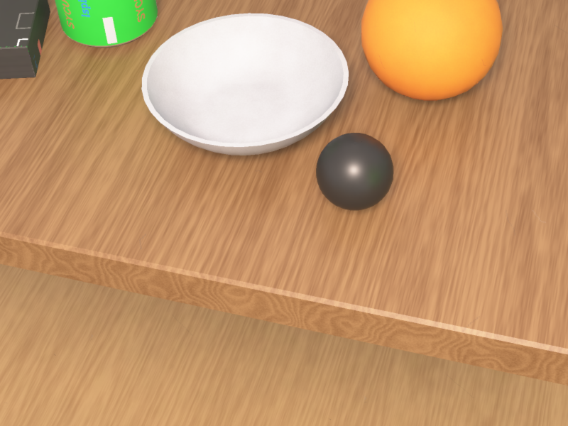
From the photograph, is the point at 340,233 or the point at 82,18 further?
the point at 82,18

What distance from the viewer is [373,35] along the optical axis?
597 millimetres

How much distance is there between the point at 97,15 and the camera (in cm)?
65.7

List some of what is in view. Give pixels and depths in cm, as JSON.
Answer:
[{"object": "bowl", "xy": [245, 82], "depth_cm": 64.5}]

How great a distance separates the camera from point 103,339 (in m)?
1.330

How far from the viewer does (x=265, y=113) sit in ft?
2.050

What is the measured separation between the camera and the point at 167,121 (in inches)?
23.43

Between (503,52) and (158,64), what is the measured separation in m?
0.223

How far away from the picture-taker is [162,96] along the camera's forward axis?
616 mm

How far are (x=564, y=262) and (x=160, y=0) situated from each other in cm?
34.1

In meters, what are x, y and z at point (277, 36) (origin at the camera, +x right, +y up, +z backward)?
(-0.004, 0.112, -0.646)

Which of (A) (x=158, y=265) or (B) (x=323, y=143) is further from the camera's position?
(B) (x=323, y=143)

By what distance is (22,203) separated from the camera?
587 millimetres

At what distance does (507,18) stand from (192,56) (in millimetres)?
214

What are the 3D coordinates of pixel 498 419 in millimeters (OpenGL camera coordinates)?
(257, -248, -1225)

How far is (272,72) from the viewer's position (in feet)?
2.123

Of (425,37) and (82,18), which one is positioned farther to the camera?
(82,18)

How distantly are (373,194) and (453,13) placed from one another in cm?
11.6
